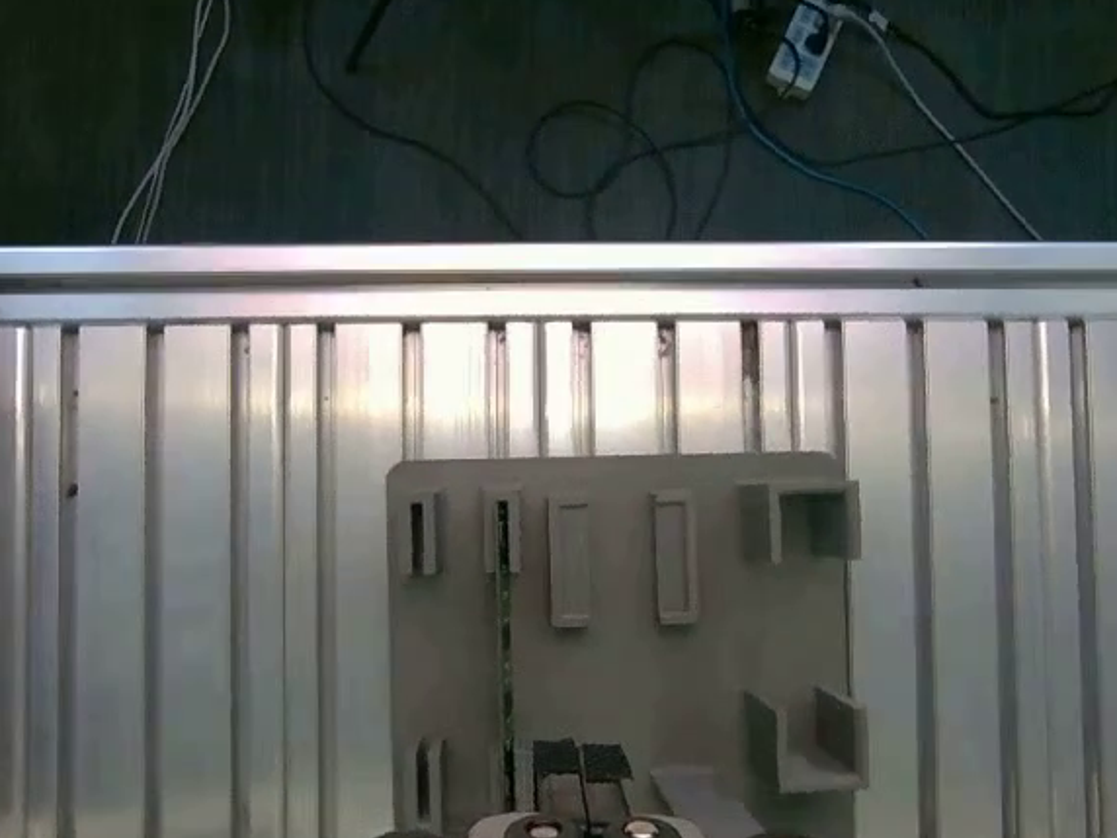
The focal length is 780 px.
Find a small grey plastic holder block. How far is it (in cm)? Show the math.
Location: (823, 756)
Endpoints: (746, 744), (865, 736)
Span in pixels = sqrt((865 - 746)**2 + (744 - 736)**2) = 119 px
Real span ~ 5.0 cm
Distance from the camera = focal length * real span / span in pixels = 780 * 5.0 / 119 = 32.8 cm
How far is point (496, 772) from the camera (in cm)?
33.6
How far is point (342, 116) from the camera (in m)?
1.197
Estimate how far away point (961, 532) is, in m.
0.362
